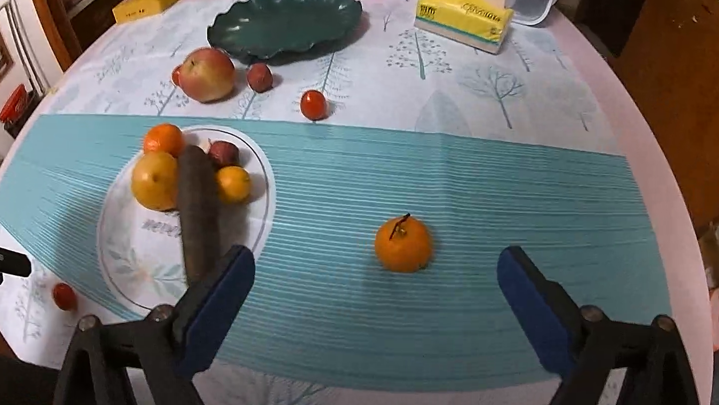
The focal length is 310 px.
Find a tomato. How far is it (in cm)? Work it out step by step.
Position in the image: (314, 104)
Opposite edges: (313, 90), (313, 120)
Size in pixels = 120 - 90 = 30 px
Actual size ~ 3.0 cm
Distance = focal length * actual size / size in pixels = 310 * 3.0 / 30 = 31.0 cm
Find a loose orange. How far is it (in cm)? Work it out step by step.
Position in the image: (403, 245)
Opposite edges: (375, 254), (431, 236)
Size in pixels = sqrt((431 - 375)**2 + (254 - 236)**2) = 59 px
Actual size ~ 4.0 cm
Distance = focal length * actual size / size in pixels = 310 * 4.0 / 59 = 21.0 cm
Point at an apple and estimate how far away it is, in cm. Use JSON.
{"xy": [207, 74], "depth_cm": 28.6}
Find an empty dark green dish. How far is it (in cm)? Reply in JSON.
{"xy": [285, 24], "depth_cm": 43.4}
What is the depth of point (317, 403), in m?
0.151
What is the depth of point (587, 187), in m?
0.267
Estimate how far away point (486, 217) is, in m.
0.246
